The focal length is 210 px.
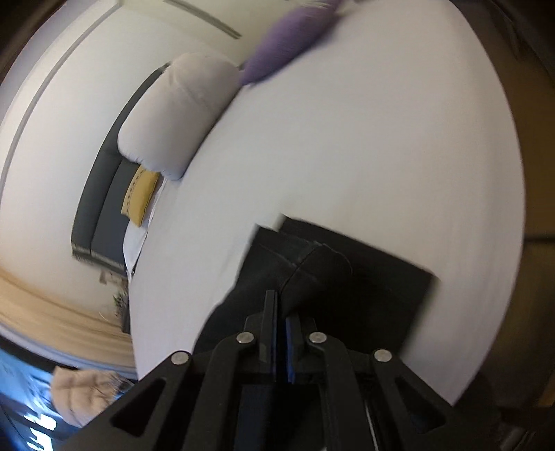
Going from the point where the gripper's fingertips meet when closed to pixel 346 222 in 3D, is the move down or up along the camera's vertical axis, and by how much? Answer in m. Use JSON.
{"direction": "up", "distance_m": 0.053}

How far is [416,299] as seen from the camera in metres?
0.136

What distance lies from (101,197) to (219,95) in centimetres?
155.8

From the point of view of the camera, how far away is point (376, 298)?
15.5 centimetres

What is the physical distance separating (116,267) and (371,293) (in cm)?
228.0

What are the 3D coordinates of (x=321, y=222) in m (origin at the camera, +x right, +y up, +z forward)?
(0.049, 0.018, 0.239)

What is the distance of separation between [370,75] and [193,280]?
21.23 inches

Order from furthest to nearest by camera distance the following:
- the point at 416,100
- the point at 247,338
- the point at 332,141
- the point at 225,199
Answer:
the point at 225,199
the point at 332,141
the point at 416,100
the point at 247,338

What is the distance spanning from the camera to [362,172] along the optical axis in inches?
8.57

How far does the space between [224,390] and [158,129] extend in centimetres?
95.9

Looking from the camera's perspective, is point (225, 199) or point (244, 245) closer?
point (244, 245)

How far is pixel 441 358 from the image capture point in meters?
0.104

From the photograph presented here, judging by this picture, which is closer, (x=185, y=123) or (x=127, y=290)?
(x=185, y=123)

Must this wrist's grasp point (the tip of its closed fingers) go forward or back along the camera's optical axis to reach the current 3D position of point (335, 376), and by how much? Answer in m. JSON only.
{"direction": "back", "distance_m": 0.071}

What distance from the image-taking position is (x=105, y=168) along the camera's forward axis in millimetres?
1418

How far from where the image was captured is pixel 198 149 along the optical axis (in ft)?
2.843

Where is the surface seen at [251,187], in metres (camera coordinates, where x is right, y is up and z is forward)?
(-0.047, 0.094, 0.386)

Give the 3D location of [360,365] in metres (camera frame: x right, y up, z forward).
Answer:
(0.032, -0.049, 0.068)

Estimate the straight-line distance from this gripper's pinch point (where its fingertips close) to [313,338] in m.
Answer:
0.051

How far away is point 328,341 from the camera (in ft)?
0.259

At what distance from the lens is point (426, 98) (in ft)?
0.558

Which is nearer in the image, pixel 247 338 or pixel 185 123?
pixel 247 338

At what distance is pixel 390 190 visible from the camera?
0.186 meters

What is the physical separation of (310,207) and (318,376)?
214 millimetres

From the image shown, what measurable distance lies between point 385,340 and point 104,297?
8.512 feet

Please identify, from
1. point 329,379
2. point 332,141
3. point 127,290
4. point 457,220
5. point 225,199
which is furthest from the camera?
point 127,290

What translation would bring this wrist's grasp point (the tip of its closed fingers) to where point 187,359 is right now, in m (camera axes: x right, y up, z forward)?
(-0.035, -0.009, -0.063)
